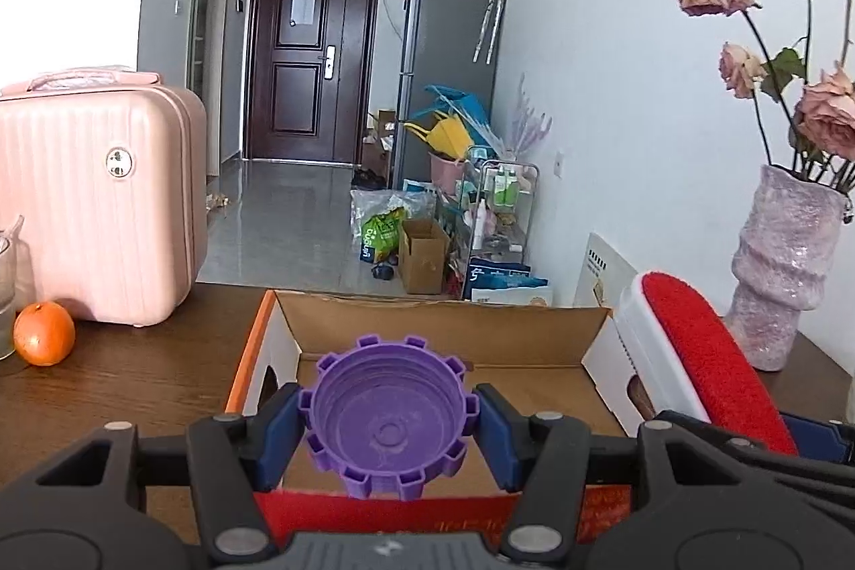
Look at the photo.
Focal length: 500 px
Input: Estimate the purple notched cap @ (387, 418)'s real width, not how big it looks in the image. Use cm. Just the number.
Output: 5
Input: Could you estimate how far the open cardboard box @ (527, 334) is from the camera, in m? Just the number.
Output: 0.46
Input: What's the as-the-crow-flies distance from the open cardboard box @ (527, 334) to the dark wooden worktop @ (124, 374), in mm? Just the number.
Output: 375
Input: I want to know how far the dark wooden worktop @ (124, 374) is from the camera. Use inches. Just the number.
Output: 16
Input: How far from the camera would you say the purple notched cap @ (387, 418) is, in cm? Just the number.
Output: 14
